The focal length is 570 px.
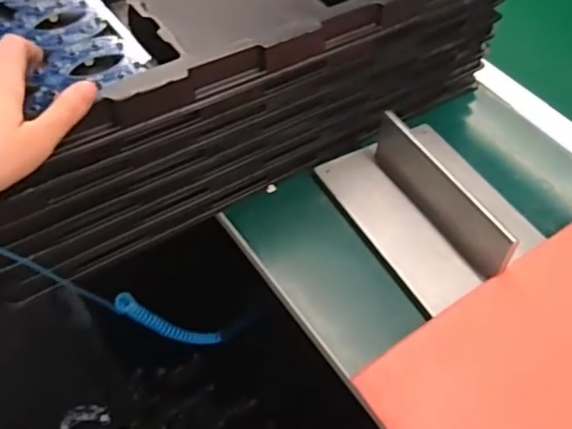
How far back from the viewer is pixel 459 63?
24.16 inches

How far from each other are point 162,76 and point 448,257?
27.7 cm

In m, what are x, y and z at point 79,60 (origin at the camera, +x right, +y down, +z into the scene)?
(-0.157, -0.119, 0.461)

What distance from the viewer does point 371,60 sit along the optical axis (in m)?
0.522

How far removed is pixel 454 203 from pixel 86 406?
0.596 m

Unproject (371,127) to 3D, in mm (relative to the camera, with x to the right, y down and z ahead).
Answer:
(89, -89, 585)

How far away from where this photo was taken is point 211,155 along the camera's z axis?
488mm

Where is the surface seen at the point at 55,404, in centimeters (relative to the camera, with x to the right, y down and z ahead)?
(-30.7, 25.6, 81.0)

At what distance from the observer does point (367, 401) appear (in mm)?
405

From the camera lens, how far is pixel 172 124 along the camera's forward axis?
1.443ft

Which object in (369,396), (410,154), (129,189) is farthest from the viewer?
(410,154)

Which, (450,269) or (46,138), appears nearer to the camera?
(46,138)

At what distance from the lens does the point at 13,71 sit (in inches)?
15.06

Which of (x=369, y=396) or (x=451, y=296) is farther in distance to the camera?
(x=451, y=296)

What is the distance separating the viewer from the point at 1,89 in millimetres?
371

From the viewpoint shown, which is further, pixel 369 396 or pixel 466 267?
pixel 466 267

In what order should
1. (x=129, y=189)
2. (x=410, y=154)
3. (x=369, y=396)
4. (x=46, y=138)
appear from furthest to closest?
1. (x=410, y=154)
2. (x=129, y=189)
3. (x=369, y=396)
4. (x=46, y=138)

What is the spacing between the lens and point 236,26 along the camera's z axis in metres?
0.520

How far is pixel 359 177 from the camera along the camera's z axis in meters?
0.547

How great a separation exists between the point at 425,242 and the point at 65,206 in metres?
0.294

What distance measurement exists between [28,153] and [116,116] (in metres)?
0.071

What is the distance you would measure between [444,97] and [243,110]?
0.865 ft

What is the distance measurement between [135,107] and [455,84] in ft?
1.208
